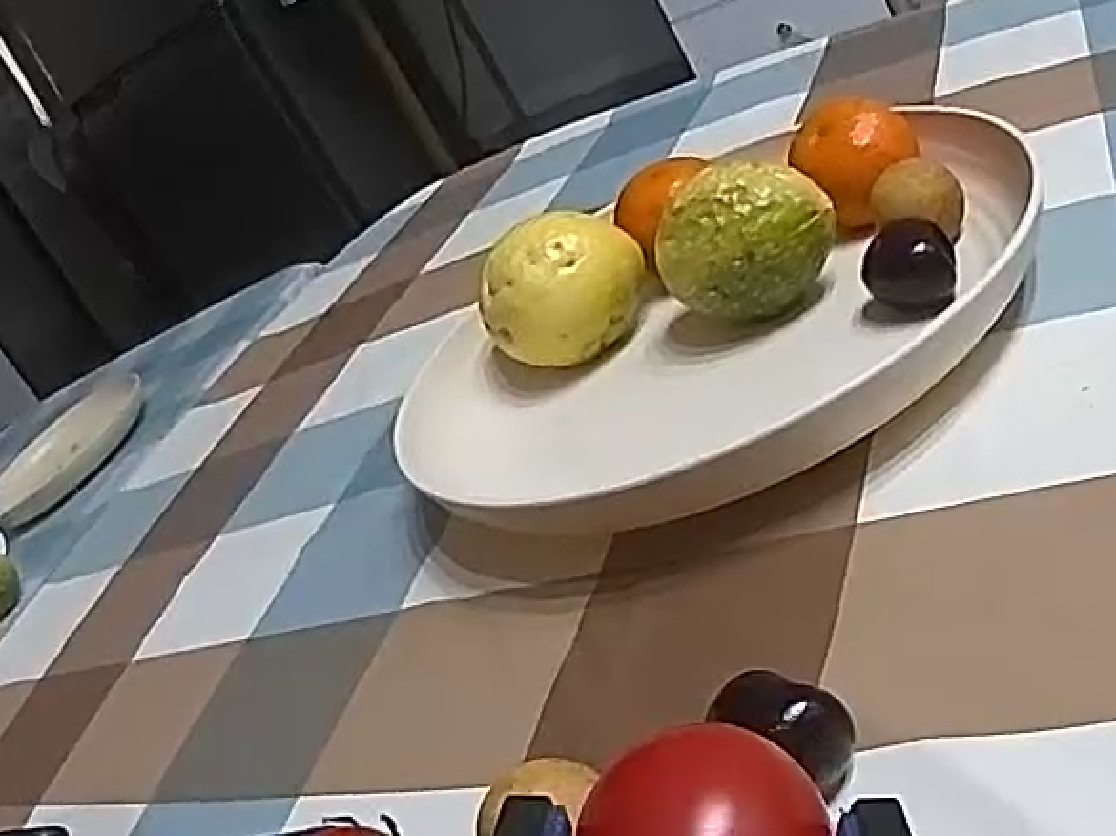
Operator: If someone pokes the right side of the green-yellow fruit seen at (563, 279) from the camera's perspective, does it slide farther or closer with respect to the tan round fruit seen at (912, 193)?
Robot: farther
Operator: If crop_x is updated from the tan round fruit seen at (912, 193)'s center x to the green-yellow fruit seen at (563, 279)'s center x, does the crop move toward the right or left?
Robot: left
